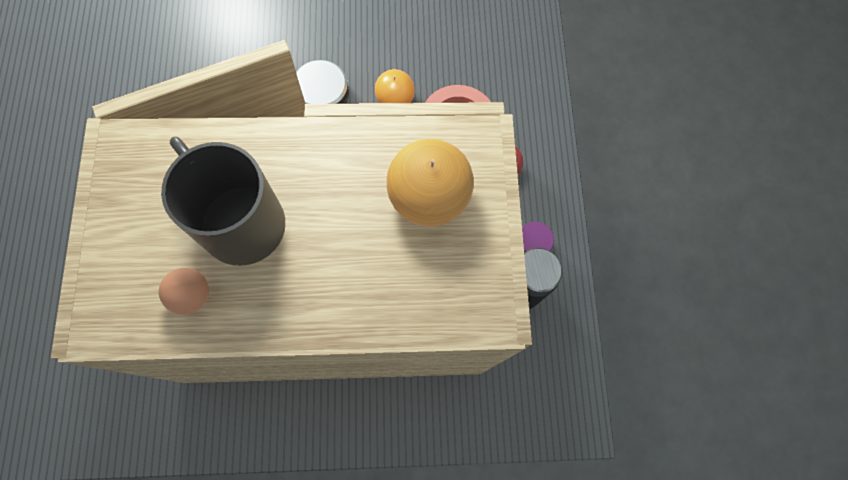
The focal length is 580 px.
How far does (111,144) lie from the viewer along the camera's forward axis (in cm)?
55.5

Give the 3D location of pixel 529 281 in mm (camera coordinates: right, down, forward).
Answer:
(130, 51, 719)

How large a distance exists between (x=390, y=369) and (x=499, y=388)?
19.4cm

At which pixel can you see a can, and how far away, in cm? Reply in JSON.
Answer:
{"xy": [323, 83], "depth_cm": 88.9}

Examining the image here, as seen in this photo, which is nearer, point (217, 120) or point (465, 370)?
point (217, 120)

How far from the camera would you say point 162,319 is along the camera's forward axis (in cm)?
50.8

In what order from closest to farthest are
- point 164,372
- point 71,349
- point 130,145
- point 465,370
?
point 71,349
point 130,145
point 164,372
point 465,370

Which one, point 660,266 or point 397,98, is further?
point 660,266

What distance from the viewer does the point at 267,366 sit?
23.41 inches

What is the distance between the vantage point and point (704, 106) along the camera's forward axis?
194.9 centimetres

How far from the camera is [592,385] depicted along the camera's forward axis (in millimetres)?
805

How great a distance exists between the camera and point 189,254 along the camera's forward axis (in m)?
0.526

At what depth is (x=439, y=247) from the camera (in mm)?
537

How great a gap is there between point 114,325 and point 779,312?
1.832 m

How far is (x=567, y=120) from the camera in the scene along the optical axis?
3.037ft

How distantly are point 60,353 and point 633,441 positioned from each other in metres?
1.513

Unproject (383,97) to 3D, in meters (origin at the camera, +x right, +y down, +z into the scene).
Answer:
(-0.061, -0.215, 0.878)

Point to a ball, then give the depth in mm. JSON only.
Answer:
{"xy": [183, 291], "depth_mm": 478}

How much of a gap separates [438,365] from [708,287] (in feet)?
4.592
